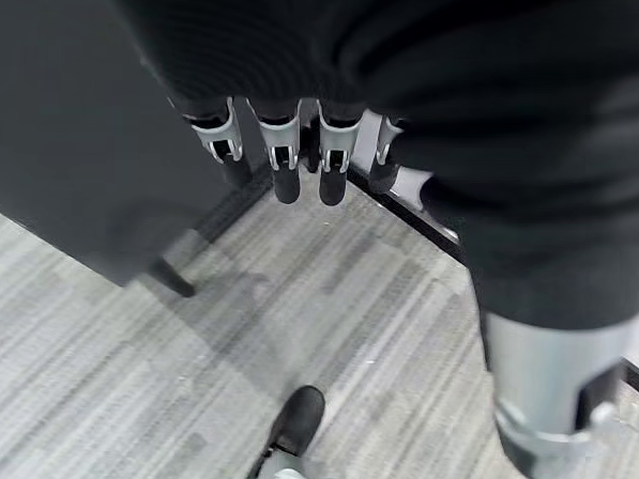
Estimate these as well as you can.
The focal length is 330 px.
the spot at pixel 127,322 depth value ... 57 cm
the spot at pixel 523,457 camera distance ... 9 cm
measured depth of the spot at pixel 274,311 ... 63 cm
